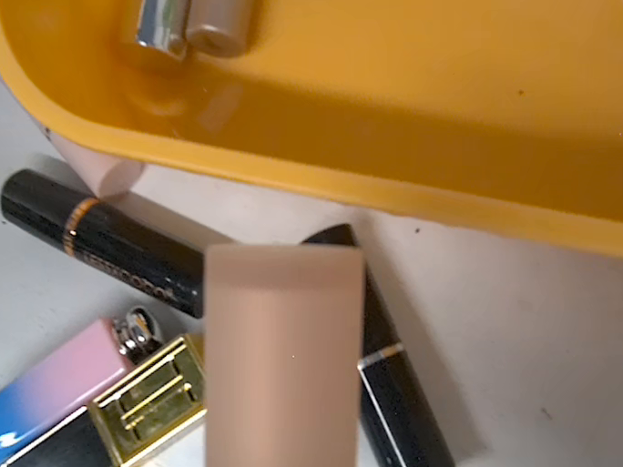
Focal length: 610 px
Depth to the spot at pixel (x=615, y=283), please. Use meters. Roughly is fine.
around 0.18 meters
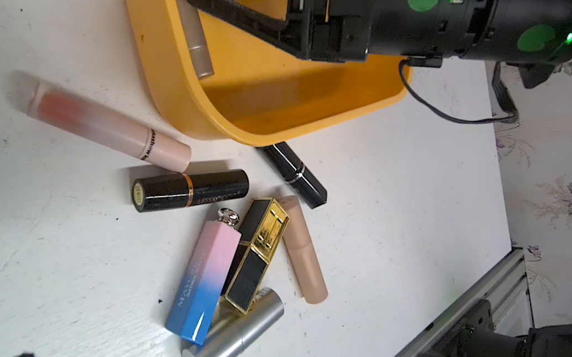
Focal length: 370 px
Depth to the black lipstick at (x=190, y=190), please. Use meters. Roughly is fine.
around 0.22 meters
